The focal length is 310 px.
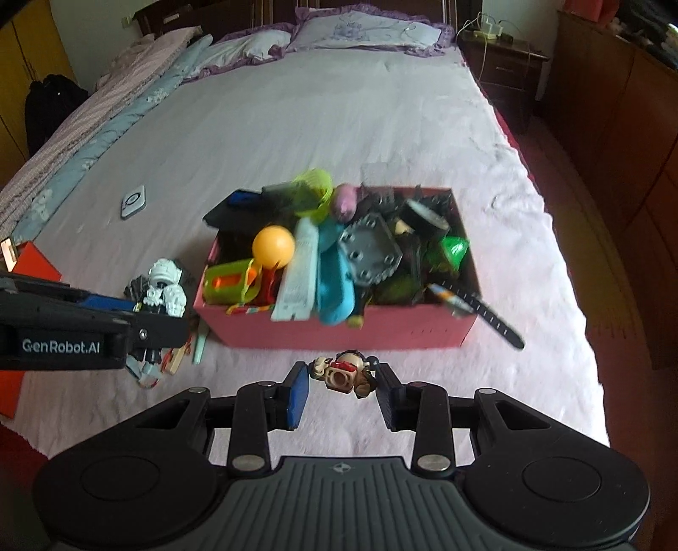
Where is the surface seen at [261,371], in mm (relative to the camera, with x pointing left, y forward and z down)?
(89, 339, 85)

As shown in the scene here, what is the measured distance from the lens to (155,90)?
0.997 m

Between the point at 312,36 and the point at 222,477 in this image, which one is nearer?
the point at 222,477

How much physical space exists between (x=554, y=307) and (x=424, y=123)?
19.34 inches

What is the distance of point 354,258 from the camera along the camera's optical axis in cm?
27.1

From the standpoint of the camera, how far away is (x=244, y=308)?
27.7cm

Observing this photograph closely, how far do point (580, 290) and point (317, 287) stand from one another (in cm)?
103.4

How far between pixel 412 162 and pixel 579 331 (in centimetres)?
39.9

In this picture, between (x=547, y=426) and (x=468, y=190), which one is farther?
(x=468, y=190)

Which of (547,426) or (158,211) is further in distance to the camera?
(158,211)

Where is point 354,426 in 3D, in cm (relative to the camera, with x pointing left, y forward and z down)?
(-1.3, 29.8, 13.1)

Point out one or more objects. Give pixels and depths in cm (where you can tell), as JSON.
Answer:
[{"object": "orange ball", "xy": [273, 247], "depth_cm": 27.5}, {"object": "black strap", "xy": [494, 318], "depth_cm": 22.6}, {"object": "pink box", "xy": [339, 329]}]

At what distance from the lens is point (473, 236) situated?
0.421 m

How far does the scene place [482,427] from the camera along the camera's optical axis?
76 millimetres

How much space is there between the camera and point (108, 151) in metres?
0.809

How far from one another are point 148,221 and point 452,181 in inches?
22.05

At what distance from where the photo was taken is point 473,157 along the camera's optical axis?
1.763ft

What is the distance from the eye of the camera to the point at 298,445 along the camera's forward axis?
0.955 ft
